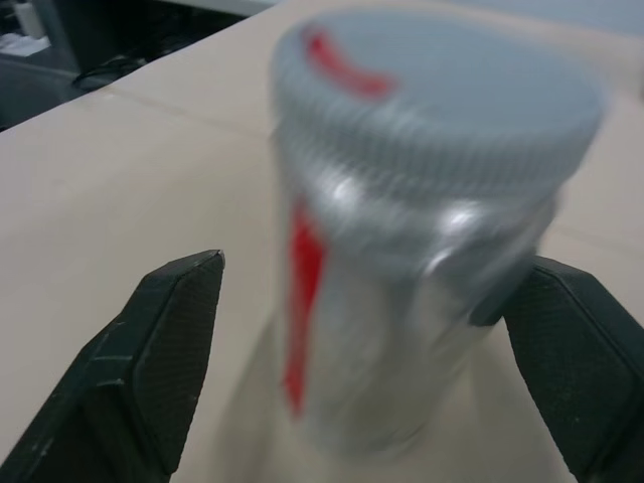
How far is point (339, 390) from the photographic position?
9.1cm

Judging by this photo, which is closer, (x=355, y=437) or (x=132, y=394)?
(x=132, y=394)

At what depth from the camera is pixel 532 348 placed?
0.079 metres

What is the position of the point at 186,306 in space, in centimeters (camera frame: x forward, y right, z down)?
(7.5, -2.6, 1.2)

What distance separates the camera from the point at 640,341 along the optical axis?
62mm

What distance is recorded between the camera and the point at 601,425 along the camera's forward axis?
6.3 cm

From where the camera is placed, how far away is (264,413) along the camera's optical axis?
0.116m

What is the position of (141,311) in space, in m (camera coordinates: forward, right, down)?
(0.067, -0.031, 0.012)

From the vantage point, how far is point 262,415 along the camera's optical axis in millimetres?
115

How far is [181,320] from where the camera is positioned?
0.073 m

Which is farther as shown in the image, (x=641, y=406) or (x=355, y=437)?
(x=355, y=437)

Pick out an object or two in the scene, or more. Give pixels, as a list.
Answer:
- clear jar (413, 253)

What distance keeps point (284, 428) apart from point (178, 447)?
0.048m

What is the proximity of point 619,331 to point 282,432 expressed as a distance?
0.086 metres

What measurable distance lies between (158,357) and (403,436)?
0.231 ft

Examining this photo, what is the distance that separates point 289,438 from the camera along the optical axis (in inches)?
4.36

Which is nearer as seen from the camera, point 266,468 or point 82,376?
point 82,376
